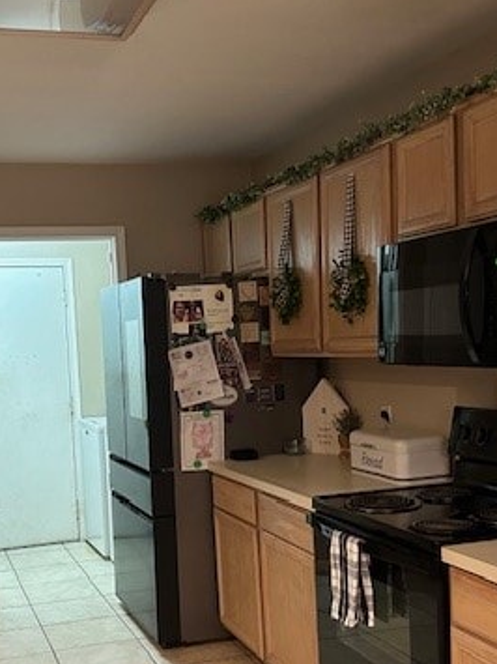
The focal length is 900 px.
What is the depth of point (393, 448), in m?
3.193
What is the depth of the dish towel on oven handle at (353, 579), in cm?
268.8
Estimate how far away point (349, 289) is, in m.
3.242
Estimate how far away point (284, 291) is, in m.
3.740
